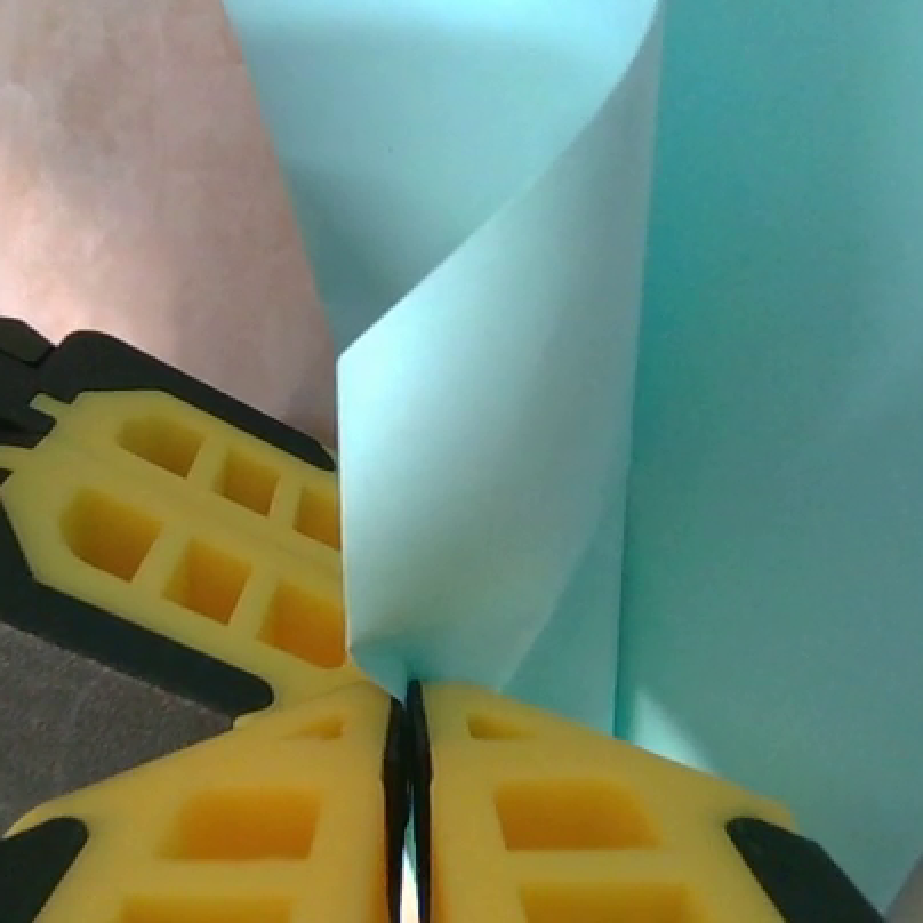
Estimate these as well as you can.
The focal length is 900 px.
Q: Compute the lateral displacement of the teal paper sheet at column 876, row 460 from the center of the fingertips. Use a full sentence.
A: Centering the tool tip on the teal paper sheet at column 876, row 460 calls for a sideways translation of 43 millimetres to the right.
